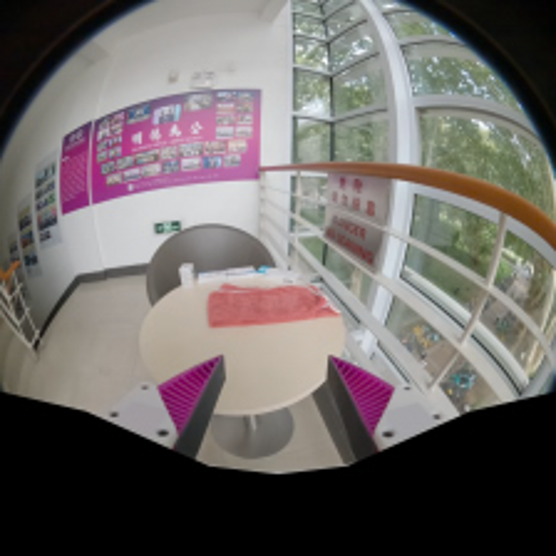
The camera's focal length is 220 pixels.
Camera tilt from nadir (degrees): 61
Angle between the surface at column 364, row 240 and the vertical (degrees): 1
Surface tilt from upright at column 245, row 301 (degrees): 86
